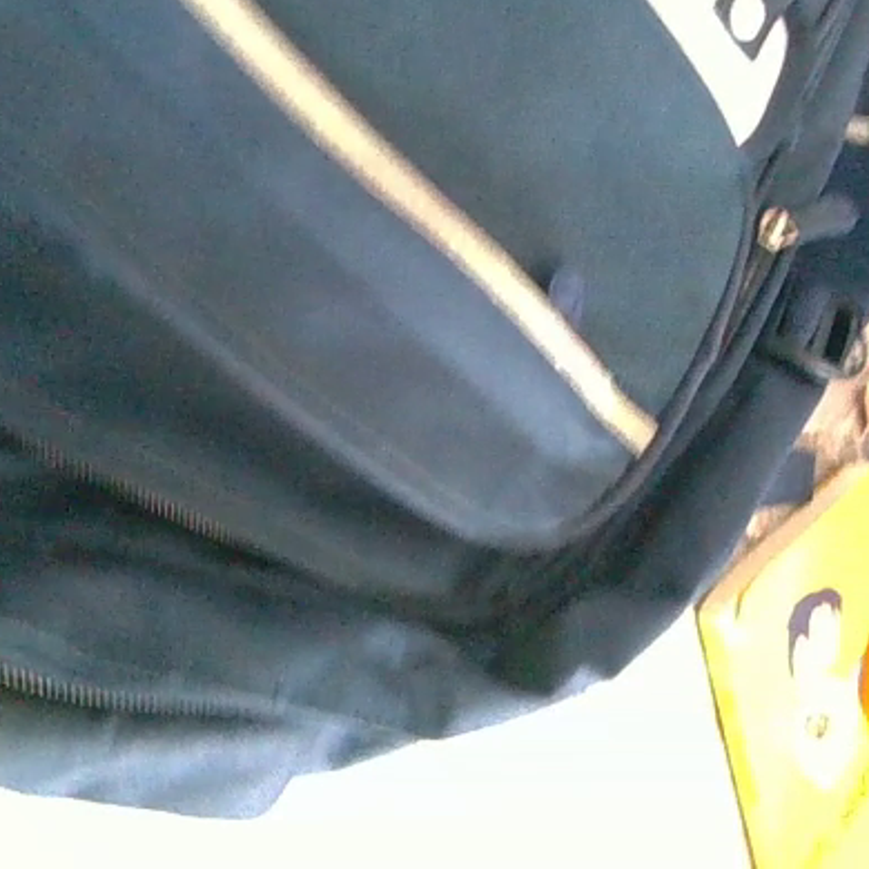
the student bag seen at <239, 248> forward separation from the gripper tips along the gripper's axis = 0.10 m
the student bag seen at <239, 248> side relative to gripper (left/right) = Left
